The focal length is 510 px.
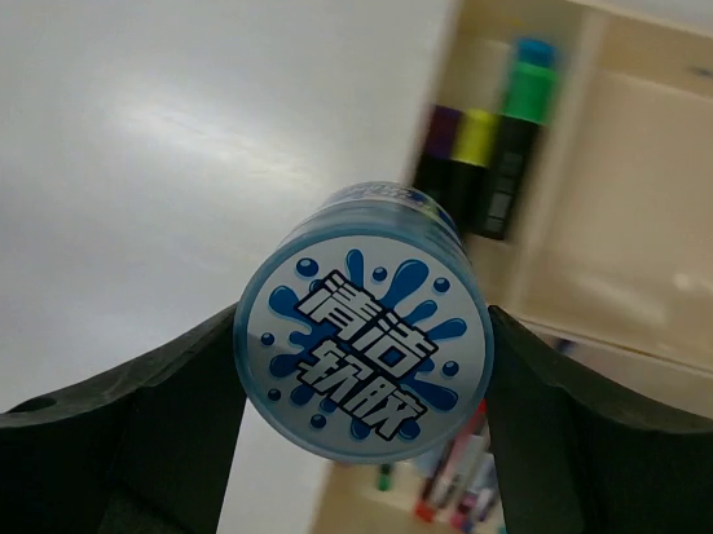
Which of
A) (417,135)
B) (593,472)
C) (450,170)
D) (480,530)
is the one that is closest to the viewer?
(593,472)

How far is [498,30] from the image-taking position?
30.1 cm

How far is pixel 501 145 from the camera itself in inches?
11.66

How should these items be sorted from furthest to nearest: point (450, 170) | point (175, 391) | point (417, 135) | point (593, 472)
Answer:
point (450, 170)
point (417, 135)
point (175, 391)
point (593, 472)

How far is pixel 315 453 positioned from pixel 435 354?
4.1 cm

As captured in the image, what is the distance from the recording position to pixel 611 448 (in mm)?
59

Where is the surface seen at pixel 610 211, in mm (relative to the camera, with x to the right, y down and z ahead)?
(164, -36, 318)

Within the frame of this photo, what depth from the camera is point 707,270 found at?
1.028ft

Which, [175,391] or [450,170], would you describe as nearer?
[175,391]

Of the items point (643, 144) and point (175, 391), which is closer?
point (175, 391)

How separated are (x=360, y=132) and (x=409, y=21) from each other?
7.9 cm

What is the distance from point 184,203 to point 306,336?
26.3 cm

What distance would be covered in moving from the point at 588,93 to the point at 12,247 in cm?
41.1

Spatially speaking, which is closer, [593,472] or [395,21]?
[593,472]

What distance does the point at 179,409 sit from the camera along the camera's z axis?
9.7 cm

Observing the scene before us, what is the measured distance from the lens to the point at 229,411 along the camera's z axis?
0.127 m

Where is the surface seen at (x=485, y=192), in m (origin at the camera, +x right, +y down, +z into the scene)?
(0.079, -0.046, 0.303)

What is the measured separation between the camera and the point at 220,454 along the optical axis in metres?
0.121

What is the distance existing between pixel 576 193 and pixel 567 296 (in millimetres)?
68

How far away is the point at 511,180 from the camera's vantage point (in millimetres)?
298

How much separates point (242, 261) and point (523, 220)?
18.8 cm

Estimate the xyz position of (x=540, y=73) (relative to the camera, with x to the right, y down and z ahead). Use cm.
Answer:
(10.7, -11.3, 28.6)

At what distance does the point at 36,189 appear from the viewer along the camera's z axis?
36.8 cm
